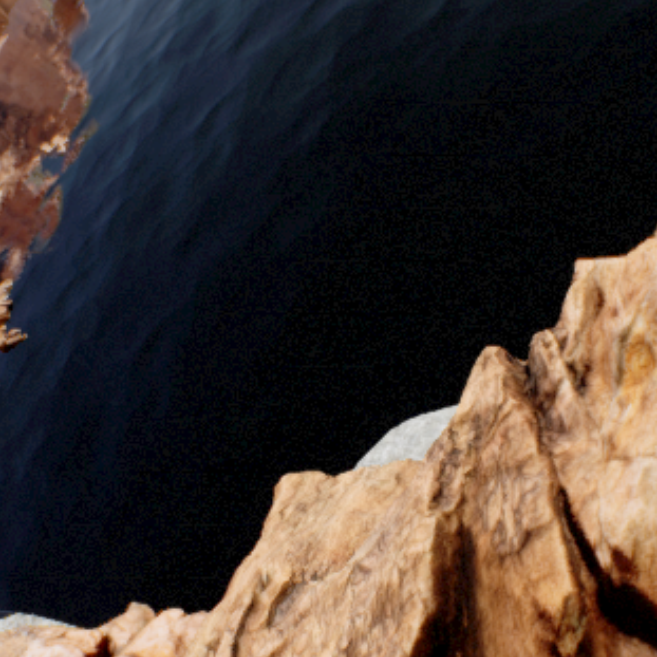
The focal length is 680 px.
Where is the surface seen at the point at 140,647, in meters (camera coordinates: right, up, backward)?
(-8.51, -14.52, -29.52)

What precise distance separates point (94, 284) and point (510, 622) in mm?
46552

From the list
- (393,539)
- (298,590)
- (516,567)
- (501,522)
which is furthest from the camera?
(298,590)

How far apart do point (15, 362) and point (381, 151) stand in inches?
1278

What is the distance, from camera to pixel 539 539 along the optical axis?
10.6 metres

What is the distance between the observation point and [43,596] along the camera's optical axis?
37.6 meters

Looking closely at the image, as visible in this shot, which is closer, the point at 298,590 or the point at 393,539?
the point at 393,539

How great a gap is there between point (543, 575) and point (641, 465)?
241 cm

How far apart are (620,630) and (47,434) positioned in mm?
42991

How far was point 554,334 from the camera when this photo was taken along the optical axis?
48.4 ft

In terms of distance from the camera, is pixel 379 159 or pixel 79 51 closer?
pixel 379 159

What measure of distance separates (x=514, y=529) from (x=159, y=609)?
26244 millimetres

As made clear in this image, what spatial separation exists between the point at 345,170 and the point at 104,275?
2111 cm

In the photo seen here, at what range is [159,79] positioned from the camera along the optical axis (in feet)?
206

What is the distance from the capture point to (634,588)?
354 inches

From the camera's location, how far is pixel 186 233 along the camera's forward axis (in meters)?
47.9

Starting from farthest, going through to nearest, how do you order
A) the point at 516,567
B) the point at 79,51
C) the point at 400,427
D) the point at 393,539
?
the point at 79,51 > the point at 400,427 > the point at 393,539 > the point at 516,567

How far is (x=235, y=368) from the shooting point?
3808 centimetres

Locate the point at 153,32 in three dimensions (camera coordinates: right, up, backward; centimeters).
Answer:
(-1689, 2813, -6884)

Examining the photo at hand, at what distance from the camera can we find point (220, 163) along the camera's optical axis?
164 feet

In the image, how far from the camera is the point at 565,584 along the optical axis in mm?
9911

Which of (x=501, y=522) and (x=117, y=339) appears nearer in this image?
(x=501, y=522)

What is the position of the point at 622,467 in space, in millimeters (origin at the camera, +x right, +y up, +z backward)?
(4372, -2110, -9803)
